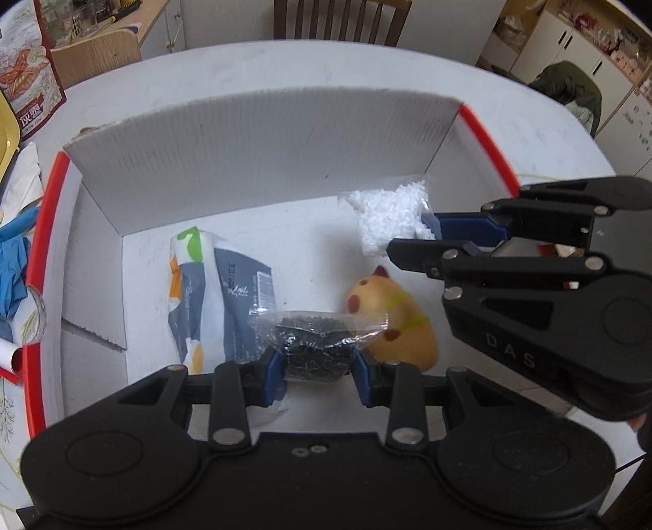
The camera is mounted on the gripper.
Q1. Find the depth of the surface at column 265, row 248. (Unit: mm)
A1. Around 225 mm.

Q2. Would you say the surface at column 240, row 118 lies more than 300 mm from where the camera is? (Y/N)
A2. N.

Q3. Looking at this photo, what's the depth of the surface at column 404, row 341 (mm)?
A3. Around 165 mm.

Q4. What depth would a depth sensor at the camera report for the surface at column 86, row 217 (mm)?
A4. Around 151 mm.

Q5. Camera-wise, the surface at column 479, row 164 or the surface at column 123, row 239, which is closer?
A5. The surface at column 479, row 164.

Q6. please estimate depth for the surface at column 328, row 300
(Unit: mm)
A6. Around 216 mm.

Q7. dist the surface at column 123, row 239 to the surface at column 240, row 118 (mm)?
A7. Around 141 mm.

